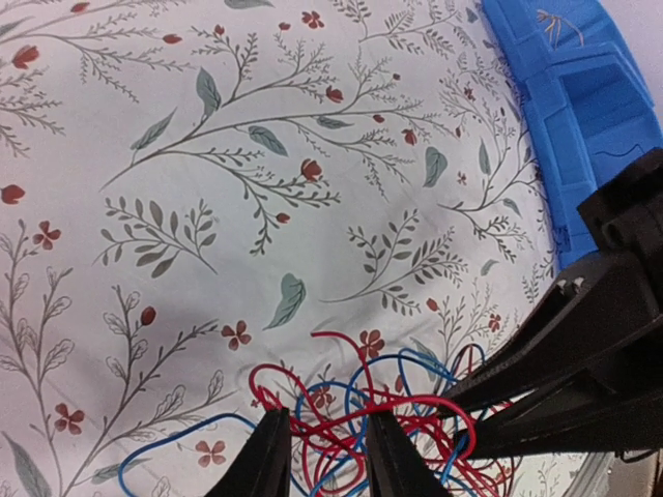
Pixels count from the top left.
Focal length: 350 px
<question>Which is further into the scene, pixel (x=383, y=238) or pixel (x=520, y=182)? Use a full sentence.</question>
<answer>Of pixel (x=383, y=238) and pixel (x=520, y=182), the one farther from the camera is pixel (x=520, y=182).</answer>
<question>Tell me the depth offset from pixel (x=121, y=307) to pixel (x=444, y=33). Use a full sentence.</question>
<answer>Along the depth axis, pixel (x=444, y=33) lies beyond pixel (x=121, y=307) by 14.1 cm.</answer>
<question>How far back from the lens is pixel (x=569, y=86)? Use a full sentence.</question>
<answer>Seen from the camera, pixel (x=569, y=86) lies at a depth of 26.0 cm.</answer>
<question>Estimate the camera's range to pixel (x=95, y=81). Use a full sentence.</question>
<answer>The range from the camera to pixel (x=95, y=81) is 13.1 cm.</answer>
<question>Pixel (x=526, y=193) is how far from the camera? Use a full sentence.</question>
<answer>In camera coordinates, pixel (x=526, y=193) has a depth of 27.0 cm.</answer>
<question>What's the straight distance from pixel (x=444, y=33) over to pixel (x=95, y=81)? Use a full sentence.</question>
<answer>The distance of pixel (x=444, y=33) from pixel (x=95, y=81) is about 27.6 cm.</answer>
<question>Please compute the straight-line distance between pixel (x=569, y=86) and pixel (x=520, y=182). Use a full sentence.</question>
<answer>Measured point to point, pixel (x=569, y=86) and pixel (x=520, y=182) are 11.8 cm apart.</answer>
